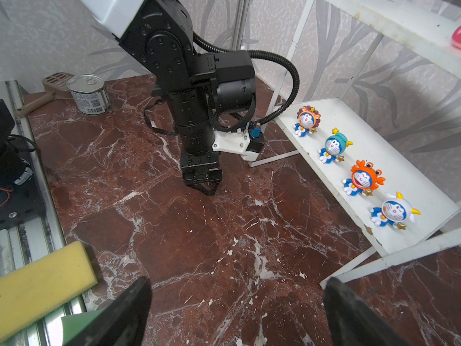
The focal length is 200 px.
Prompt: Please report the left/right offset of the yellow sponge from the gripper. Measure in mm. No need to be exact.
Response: Left 278 mm

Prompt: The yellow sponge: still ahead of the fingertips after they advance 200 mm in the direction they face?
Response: No

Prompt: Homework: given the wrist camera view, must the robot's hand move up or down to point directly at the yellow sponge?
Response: Down

